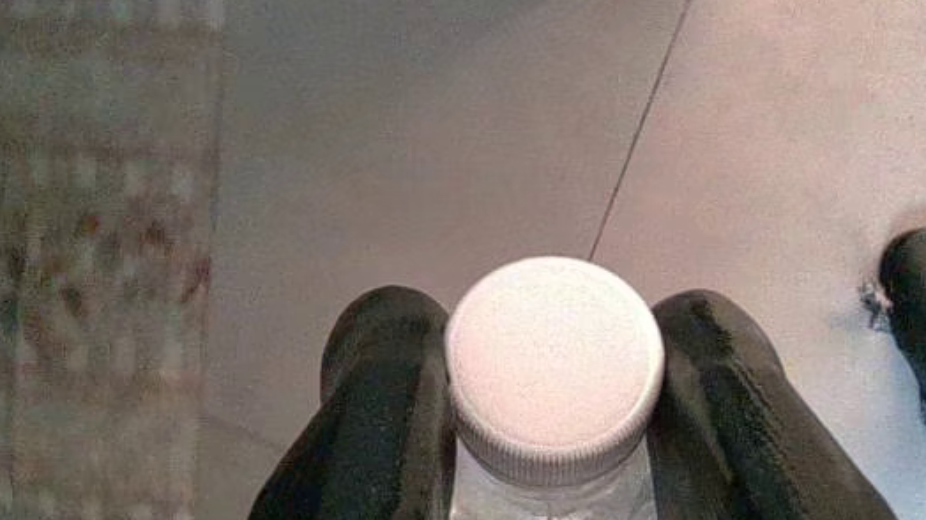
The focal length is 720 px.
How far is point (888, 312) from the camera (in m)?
0.602
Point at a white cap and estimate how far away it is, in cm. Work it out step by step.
Pixel: (552, 340)
Opposite edges: (541, 257), (572, 483)
Apparent span = sqrt((572 - 541)^2 + (483 - 257)^2) = 228 px
Actual span ≈ 2.8 cm
Distance from the camera = focal length * actual span / apparent span = 720 * 2.8 / 228 = 8.8 cm
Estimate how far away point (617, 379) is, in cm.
8.3
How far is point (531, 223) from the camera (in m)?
0.643
